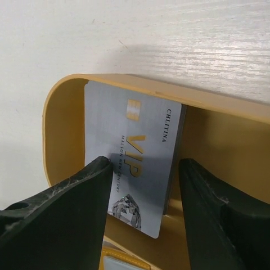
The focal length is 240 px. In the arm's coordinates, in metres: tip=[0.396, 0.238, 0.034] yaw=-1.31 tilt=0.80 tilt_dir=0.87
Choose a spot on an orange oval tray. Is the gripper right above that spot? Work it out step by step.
Orange oval tray: at (250, 109)
Where the gripper would land: (145, 163)
Offset right in the image: about 0.058 m
Offset up in the image: about 0.038 m
Image right, in the arm's axes = (cos(yaw), sin(yaw)) = (cos(-1.31), sin(-1.31)) = (0.258, -0.966)
Image up, in the arm's axes = (-sin(yaw), cos(yaw)) = (0.966, 0.258)
Move = offset right * image right + offset up * image up = 0.058 * (0.258, -0.966) + 0.038 * (0.966, 0.258) = (0.052, -0.046) m
Target = tip + move = (0.396, 0.238) + (0.052, -0.046) = (0.448, 0.192) m
Length of the move = sqrt(0.052^2 + (-0.046)^2) = 0.069 m
Lined up (within 0.02 m)? 0.069 >= 0.02, so no
